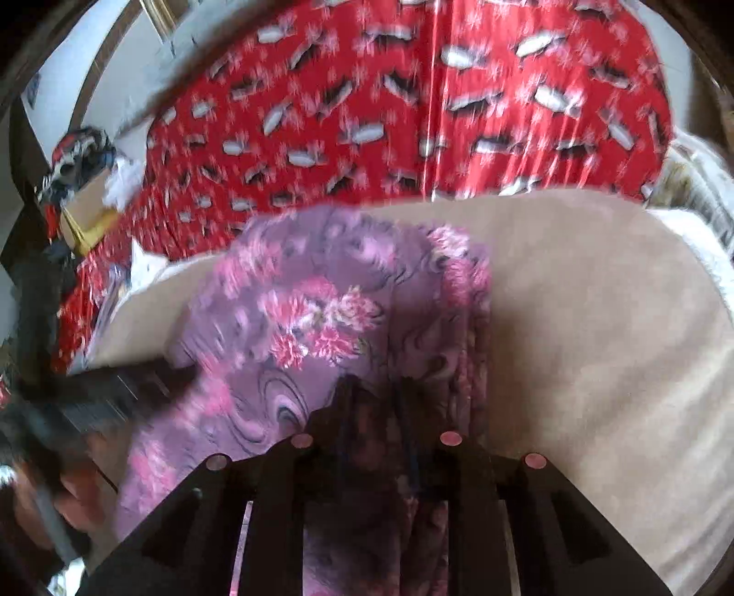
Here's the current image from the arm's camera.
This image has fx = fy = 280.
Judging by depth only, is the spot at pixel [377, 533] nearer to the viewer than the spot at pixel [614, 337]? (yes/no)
Yes.

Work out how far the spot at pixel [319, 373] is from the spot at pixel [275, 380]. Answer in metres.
0.023

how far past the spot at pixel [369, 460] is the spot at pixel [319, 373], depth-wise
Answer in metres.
0.029

